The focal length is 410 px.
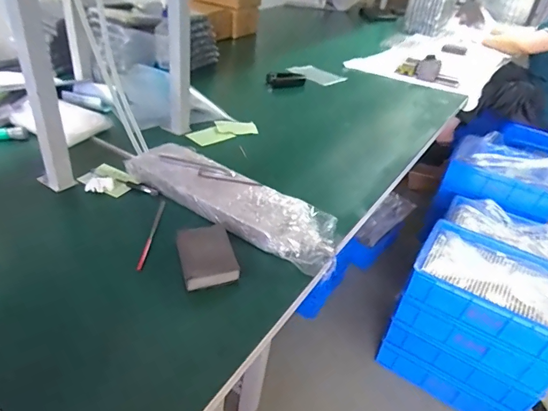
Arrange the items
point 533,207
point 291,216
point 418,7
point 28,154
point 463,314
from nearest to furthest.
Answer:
point 291,216, point 28,154, point 463,314, point 533,207, point 418,7

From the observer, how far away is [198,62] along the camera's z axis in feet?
3.900

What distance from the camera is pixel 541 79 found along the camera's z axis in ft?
5.444

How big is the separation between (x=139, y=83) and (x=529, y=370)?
1.142 metres

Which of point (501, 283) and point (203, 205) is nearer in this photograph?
point (203, 205)

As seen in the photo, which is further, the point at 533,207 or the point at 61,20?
the point at 533,207

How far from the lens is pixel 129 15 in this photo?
0.967 m

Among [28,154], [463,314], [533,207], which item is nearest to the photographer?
[28,154]

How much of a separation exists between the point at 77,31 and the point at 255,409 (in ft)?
3.311

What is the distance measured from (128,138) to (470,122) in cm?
159.5

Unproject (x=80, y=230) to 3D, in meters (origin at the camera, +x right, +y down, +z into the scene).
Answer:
(-0.327, 0.042, 0.670)

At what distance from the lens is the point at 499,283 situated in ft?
3.700

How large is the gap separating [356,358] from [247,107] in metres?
0.832

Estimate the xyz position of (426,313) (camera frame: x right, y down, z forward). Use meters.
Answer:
(0.410, 0.293, 1.160)

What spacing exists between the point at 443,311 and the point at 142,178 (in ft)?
2.857

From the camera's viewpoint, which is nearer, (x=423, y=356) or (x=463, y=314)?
(x=463, y=314)

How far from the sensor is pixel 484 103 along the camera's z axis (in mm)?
1881

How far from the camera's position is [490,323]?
1073 mm

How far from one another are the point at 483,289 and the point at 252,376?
2.072 feet

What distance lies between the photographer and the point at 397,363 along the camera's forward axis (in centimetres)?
127.5

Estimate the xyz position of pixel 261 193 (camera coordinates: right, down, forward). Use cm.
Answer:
(-2.1, -1.8, 64.7)

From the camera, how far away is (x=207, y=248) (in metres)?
0.533

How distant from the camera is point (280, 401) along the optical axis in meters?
1.127
